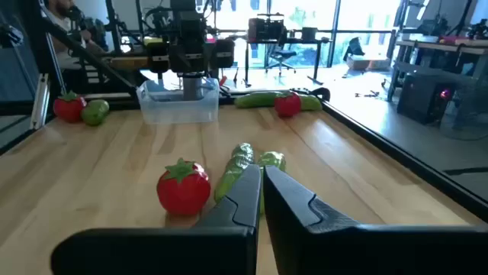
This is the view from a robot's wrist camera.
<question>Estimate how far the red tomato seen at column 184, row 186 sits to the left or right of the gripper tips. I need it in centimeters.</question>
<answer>Left 8.2 centimeters</answer>
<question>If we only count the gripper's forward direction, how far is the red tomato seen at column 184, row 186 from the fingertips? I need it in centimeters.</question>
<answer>16.9 centimeters</answer>
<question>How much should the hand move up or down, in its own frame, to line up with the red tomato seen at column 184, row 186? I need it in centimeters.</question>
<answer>Down 10.5 centimeters</answer>
